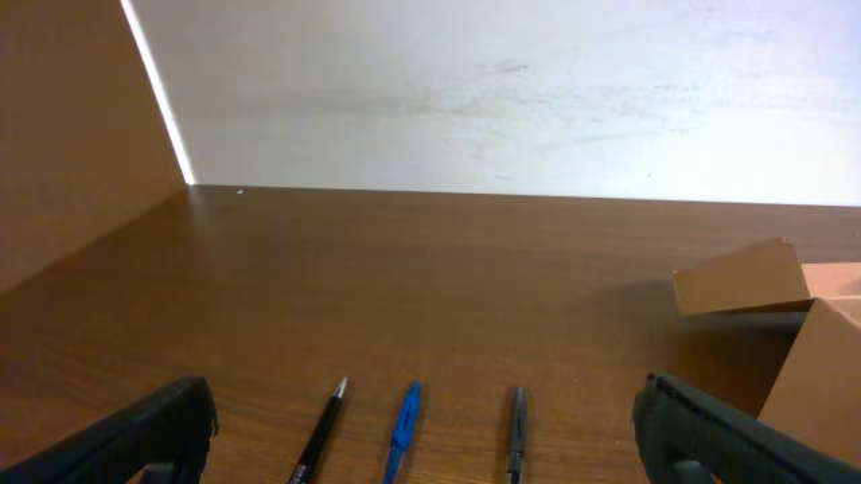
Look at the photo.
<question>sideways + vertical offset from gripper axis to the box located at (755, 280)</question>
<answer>0.208 m to the right and 0.071 m down</answer>
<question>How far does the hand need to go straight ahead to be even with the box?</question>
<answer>0.168 m</answer>
